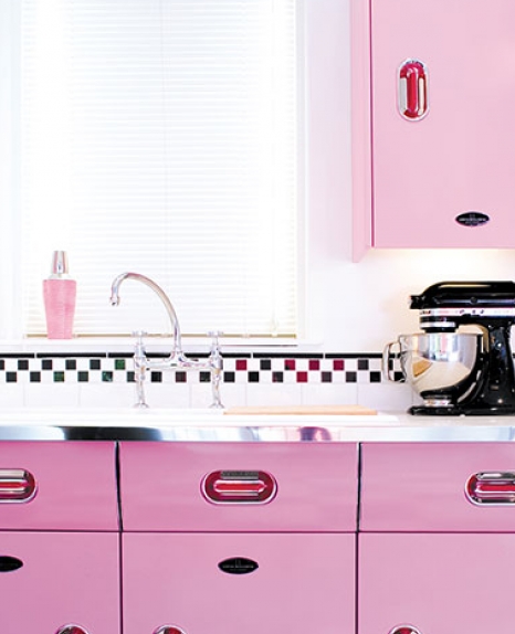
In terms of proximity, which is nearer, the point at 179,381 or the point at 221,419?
the point at 221,419

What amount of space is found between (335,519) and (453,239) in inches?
32.5

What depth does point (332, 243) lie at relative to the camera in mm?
2420

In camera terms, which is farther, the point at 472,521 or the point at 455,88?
the point at 455,88

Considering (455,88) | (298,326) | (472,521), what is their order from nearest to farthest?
(472,521)
(455,88)
(298,326)

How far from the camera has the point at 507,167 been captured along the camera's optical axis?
6.88 feet

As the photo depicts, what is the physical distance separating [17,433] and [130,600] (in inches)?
17.0

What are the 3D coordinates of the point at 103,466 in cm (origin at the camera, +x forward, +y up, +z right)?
(170, -32, -33)

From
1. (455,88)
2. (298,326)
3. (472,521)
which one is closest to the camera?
(472,521)

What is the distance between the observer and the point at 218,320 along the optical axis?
253cm

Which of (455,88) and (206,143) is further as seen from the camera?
(206,143)

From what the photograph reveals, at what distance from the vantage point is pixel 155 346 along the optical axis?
2.42 m

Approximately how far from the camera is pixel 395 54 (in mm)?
2130

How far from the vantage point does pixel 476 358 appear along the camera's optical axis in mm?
2133

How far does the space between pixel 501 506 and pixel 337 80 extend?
138 cm

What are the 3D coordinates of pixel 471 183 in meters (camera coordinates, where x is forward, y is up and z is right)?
(2.09, 0.34, 0.55)

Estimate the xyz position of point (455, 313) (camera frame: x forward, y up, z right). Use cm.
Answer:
(214, 1, 53)

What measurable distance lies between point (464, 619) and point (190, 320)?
48.9 inches

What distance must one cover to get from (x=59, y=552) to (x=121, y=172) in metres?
1.28

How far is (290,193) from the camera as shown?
2.57 metres

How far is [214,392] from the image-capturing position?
91.3 inches

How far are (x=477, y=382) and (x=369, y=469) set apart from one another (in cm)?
59

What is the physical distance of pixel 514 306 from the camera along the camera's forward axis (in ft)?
7.08
